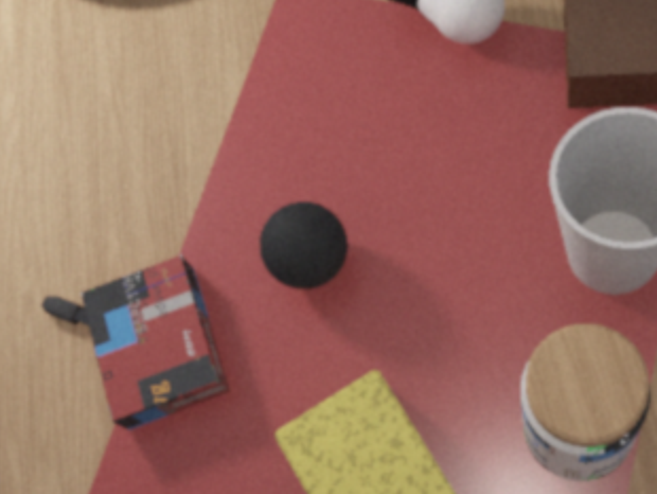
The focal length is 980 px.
Input: The surface at 401,3 vs the sponge at pixel 376,486: is the first one nearer the camera?
Output: Nope.
Input: Is the ball at pixel 304,244 farther from the camera than the jar at pixel 583,401, or is it the other way around?
Output: ball
Input: How much is the distance from the ball at pixel 304,244 to the jar at pixel 583,401? (Unit: centimeters) No need to be exact.
Output: 20
Input: What's the range from the camera to the surface at 329,217? (Unit: centimeters) No need to be exact.
Output: 59
Input: Can you tell how far the surface at 496,157 is from the camera? (Unit: centimeters) No need to be exact.
Output: 63
